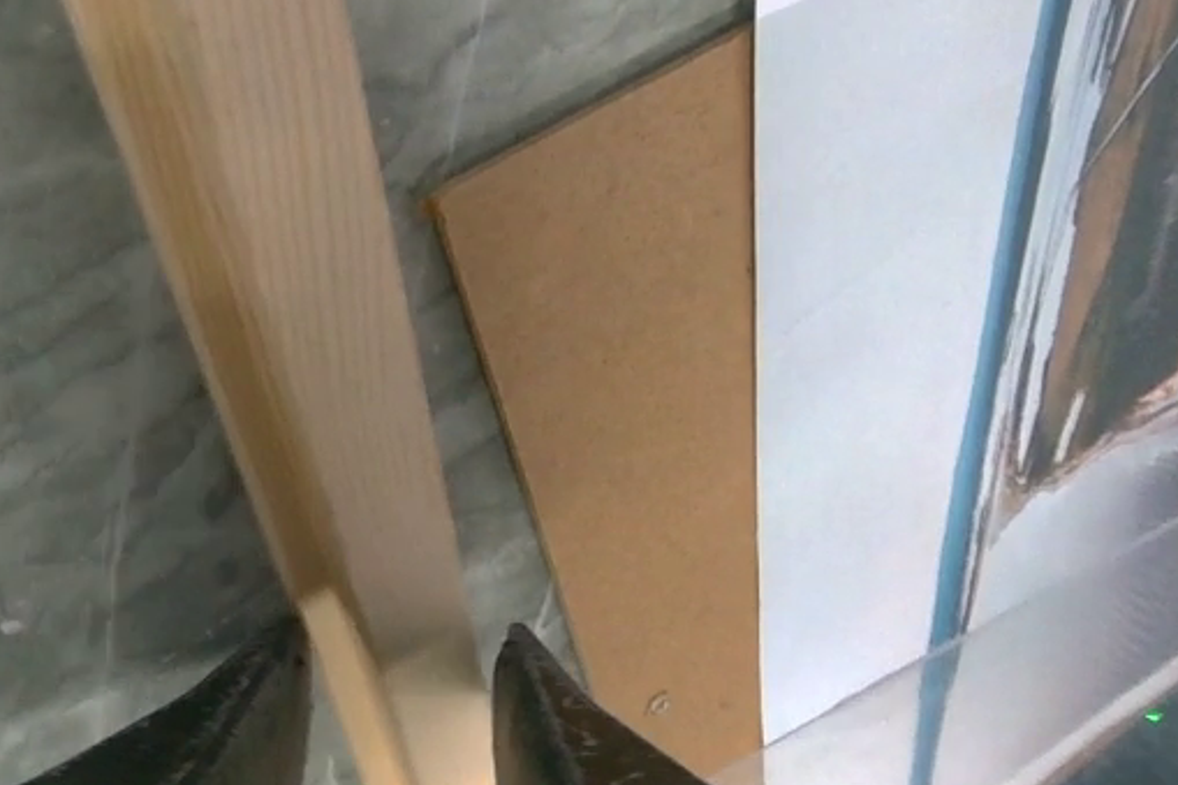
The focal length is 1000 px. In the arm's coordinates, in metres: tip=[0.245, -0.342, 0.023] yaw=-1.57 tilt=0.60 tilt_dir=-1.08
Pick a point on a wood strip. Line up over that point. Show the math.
Wood strip: at (216, 40)
Spot straight below the gripper: (400, 637)
Gap right in the image: about -0.019 m
Gap up in the image: about 0.084 m
Image right, in the arm's axes = (cos(yaw), sin(yaw)) = (cos(-1.57), sin(-1.57)) = (0.001, -1.000)
Image up, in the arm's axes = (-sin(yaw), cos(yaw)) = (1.000, 0.001)
Move = gap right * image right + gap up * image up = -0.019 * (0.001, -1.000) + 0.084 * (1.000, 0.001) = (0.084, 0.019) m
Target = tip + move = (0.245, -0.342) + (0.084, 0.019) = (0.329, -0.323) m
Length of the move = sqrt(0.084^2 + 0.019^2) = 0.086 m
Lined up before the move (within 0.02 m)? 0.086 >= 0.02, so no
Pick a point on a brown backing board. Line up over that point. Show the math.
Brown backing board: at (598, 225)
Spot straight below the gripper: (400, 637)
Gap right in the image: about 0.033 m
Gap up in the image: about 0.056 m
Image right, in the arm's axes = (cos(yaw), sin(yaw)) = (cos(-1.57), sin(-1.57)) = (0.001, -1.000)
Image up, in the arm's axes = (-sin(yaw), cos(yaw)) = (1.000, 0.001)
Move = gap right * image right + gap up * image up = 0.033 * (0.001, -1.000) + 0.056 * (1.000, 0.001) = (0.056, -0.033) m
Target = tip + move = (0.245, -0.342) + (0.056, -0.033) = (0.301, -0.375) m
Length of the move = sqrt(0.056^2 + (-0.033)^2) = 0.065 m
Lined up before the move (within 0.02 m)? 0.065 >= 0.02, so no
